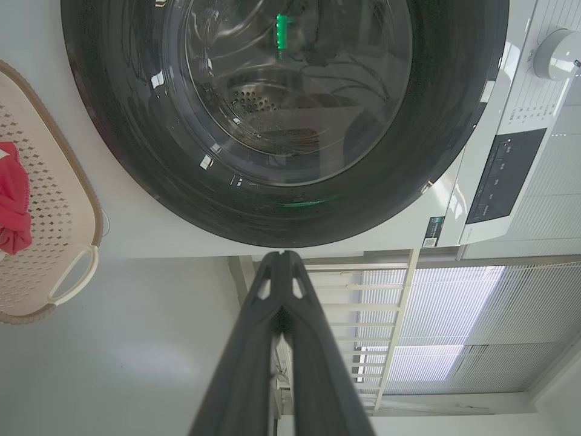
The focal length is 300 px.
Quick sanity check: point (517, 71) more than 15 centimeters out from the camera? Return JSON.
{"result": true}

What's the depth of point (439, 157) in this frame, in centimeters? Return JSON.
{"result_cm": 36.6}

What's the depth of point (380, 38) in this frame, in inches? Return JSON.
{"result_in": 13.7}

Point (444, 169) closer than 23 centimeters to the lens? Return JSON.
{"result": false}

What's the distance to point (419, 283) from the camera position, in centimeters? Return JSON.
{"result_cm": 191.1}

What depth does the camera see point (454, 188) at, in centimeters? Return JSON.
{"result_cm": 44.2}

